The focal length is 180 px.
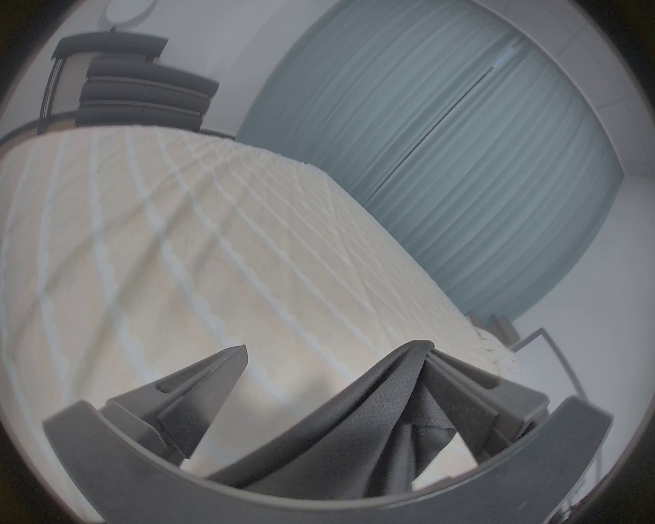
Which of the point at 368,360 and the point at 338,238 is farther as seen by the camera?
the point at 338,238

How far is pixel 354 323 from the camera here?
0.28 meters

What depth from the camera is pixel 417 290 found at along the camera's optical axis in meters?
0.65

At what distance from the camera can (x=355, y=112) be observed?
1155mm

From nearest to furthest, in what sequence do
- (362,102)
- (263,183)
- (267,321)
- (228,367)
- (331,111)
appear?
(228,367), (267,321), (263,183), (362,102), (331,111)

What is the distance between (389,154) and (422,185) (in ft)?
1.12

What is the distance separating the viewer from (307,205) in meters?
0.50

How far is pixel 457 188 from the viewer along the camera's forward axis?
1049 mm

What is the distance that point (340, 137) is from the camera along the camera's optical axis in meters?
1.27

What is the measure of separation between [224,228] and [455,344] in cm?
79.1

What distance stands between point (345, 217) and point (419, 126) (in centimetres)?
108.6

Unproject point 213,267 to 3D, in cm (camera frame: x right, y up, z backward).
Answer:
(-13.4, -0.7, -18.9)

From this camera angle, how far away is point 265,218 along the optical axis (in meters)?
0.32

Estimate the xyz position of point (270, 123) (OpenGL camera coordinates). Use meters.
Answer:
(-0.564, 1.393, -1.463)

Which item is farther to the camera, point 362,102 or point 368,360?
point 362,102

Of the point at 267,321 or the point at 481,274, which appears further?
the point at 481,274

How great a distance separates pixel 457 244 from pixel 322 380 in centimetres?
143.7

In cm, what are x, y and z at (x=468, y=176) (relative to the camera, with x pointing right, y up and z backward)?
(103.0, 61.3, -98.8)

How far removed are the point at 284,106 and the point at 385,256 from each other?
1752 millimetres

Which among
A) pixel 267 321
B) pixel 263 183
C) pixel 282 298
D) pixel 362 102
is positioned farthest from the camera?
pixel 362 102

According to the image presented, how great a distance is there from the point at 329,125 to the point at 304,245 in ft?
4.78

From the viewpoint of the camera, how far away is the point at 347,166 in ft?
4.37

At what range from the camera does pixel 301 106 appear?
1293 mm
